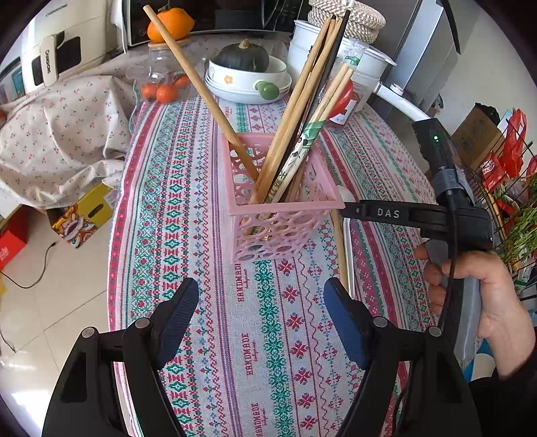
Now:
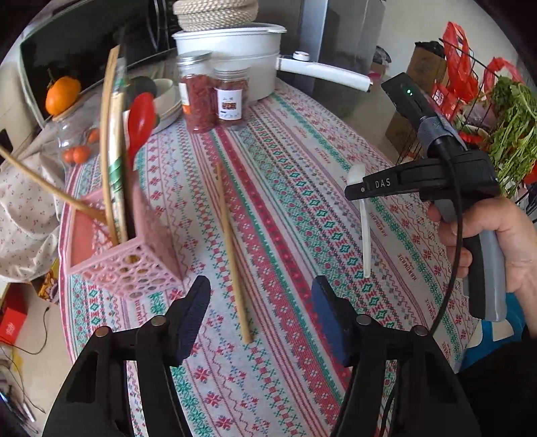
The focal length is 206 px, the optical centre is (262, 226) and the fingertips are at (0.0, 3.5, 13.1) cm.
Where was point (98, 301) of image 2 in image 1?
[180, 254]
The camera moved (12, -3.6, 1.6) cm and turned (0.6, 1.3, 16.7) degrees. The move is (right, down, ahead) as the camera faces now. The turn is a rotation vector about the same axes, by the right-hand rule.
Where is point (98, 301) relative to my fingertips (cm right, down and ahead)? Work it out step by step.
In image 1: (180, 254)
Lens distortion: too large to triangulate
Depth ~ 17.6 cm
Right of the camera ~ -19.5 cm
Down from the camera ~ 8.9 cm
From the fingertips = (right, down, depth) - fingertips = (-19.5, 8.9, 17.6) - (0.0, 3.5, 13.1) = (-19.5, 5.4, 4.5) cm
Would the fingertips close on that exact spot? no
